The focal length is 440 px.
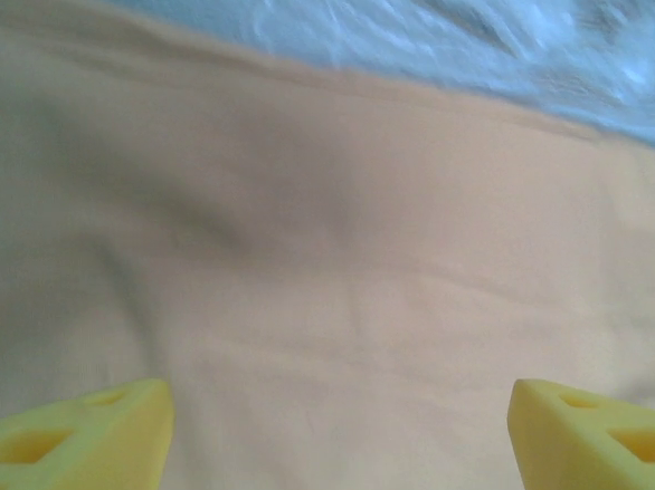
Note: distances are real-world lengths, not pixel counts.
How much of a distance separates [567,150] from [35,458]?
0.20 meters

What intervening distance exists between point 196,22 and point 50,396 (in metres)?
0.11

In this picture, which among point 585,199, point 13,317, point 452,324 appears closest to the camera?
point 13,317

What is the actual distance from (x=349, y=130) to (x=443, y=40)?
0.06 metres

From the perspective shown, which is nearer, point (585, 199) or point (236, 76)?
point (236, 76)

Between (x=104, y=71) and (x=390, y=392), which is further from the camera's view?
(x=390, y=392)

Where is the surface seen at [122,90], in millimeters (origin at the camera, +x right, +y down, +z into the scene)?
(-57, -43, 122)

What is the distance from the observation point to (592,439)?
0.214ft

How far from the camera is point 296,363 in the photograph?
135 mm

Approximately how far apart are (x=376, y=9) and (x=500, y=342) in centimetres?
13.1

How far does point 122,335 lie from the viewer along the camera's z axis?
0.12 meters

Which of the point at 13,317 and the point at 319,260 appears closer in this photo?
the point at 13,317

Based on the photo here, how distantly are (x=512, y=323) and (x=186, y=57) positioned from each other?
0.483 ft

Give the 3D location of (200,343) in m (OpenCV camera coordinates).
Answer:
(-0.036, 0.028, 0.125)

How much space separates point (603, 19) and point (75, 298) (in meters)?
0.24

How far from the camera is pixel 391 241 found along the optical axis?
15.0cm

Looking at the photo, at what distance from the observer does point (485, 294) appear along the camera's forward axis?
6.45 inches

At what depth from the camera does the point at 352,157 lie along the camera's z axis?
0.15 metres

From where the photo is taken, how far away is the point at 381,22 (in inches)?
6.11

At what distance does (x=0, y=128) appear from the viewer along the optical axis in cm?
11.1

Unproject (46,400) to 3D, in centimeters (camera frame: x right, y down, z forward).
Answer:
(-7.1, 3.9, 11.0)

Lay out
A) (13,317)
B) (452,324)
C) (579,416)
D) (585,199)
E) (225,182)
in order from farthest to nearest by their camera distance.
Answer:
(585,199) > (452,324) > (225,182) > (13,317) > (579,416)

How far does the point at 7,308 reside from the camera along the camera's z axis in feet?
0.36
